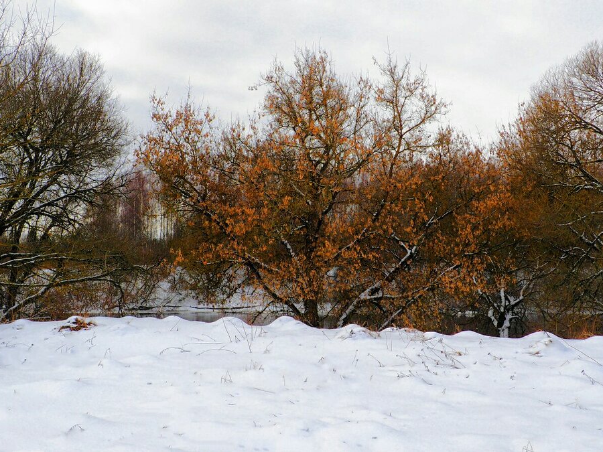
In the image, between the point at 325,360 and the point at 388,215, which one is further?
the point at 388,215

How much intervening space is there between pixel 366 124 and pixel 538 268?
796cm

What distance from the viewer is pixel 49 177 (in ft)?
46.8

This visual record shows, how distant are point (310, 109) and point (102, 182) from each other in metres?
6.83

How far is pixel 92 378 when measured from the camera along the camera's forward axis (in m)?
4.68

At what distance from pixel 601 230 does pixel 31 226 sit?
18133mm

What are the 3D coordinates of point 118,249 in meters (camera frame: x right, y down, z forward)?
(-5.54, 0.71, 15.21)

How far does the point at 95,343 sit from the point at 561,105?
14.5 metres

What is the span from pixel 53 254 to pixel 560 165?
44.7 feet

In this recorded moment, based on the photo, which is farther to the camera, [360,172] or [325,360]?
[360,172]

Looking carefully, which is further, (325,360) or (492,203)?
(492,203)

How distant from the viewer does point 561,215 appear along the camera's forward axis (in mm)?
14771

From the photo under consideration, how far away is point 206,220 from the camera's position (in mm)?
14772

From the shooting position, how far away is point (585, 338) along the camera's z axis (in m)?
6.60

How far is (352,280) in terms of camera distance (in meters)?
14.7

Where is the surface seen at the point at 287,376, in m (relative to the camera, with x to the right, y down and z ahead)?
(-0.13, 1.44, 4.71)

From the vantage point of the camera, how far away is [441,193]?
630 inches

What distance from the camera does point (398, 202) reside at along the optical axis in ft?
47.6

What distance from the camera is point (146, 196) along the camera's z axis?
20.8 metres

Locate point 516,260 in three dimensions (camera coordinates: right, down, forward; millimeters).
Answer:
(7770, 1232, 17439)

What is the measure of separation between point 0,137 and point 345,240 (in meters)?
9.56
